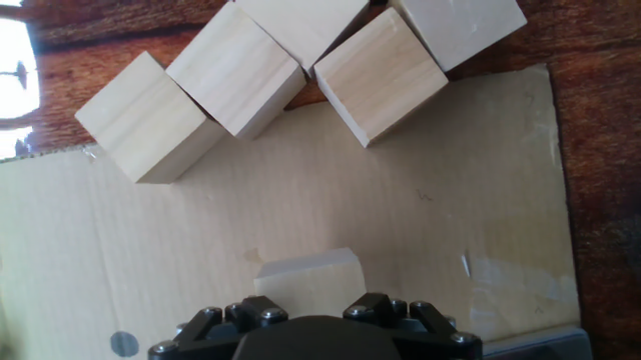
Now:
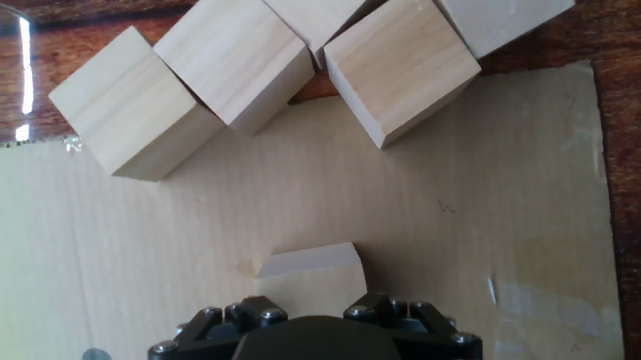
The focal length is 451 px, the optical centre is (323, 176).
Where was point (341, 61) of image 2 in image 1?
[329, 78]
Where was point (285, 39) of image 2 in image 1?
[281, 60]
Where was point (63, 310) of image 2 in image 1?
[91, 300]
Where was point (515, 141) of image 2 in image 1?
[482, 136]
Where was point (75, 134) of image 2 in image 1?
[93, 144]
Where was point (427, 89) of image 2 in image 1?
[403, 99]
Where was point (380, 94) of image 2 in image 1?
[364, 105]
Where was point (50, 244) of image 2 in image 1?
[76, 242]
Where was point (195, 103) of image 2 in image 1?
[205, 118]
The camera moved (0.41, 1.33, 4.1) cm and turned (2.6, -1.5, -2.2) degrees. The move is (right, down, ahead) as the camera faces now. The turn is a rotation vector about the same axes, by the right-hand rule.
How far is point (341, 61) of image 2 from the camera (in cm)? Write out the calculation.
Match in image 1: (329, 78)
Lens distortion: small
Corrected for the turn = (329, 78) rotated by (-2.6, 1.5, 2.2) degrees = (344, 100)
Shift in y = 100 - 61 = 39 px
Pixels from centre = 100 - 176 = -76 px
Depth = (focal length × move down - pixels from centre × move ahead) / shift = (451 × 1.33 - (-76) × 4.1) / 39 = (599.83 - (-311.6)) / 39 = 911.43 / 39 = 23.4 cm
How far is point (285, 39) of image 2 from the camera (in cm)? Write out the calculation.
Match in image 1: (281, 60)
Lens distortion: small
Corrected for the turn = (281, 60) rotated by (-2.6, 1.5, 2.2) degrees = (297, 81)
Shift in y = 81 - 39 = 42 px
Pixels from centre = 81 - 176 = -95 px
Depth = (focal length × move down - pixels from centre × move ahead) / shift = (451 × 1.33 - (-95) × 4.1) / 42 = (599.83 - (-389.5)) / 42 = 989.33 / 42 = 23.6 cm
